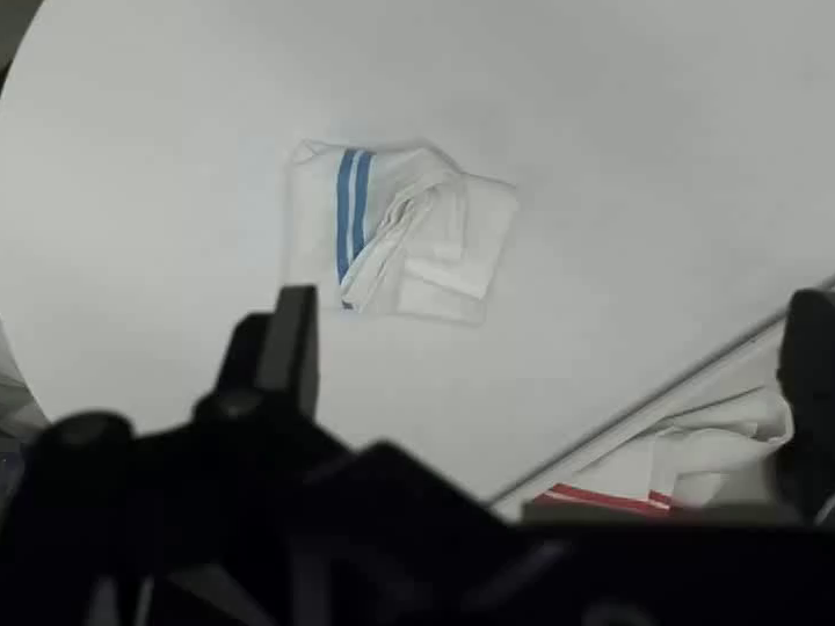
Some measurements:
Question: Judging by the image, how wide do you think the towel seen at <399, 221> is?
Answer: Around 18.2 centimeters.

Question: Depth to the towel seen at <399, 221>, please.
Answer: Around 69.2 centimeters.

